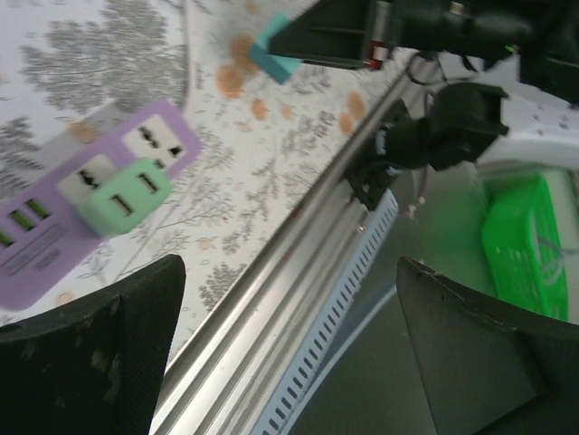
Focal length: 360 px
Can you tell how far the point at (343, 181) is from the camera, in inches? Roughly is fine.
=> 17 in or so.
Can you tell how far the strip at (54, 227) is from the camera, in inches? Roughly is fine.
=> 8 in or so.
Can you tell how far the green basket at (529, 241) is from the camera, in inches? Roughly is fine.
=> 26 in or so.
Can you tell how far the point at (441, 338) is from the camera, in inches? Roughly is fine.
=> 4 in or so.
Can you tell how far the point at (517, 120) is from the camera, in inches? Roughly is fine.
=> 15 in or so.
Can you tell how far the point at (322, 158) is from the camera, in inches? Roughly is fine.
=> 16 in or so.
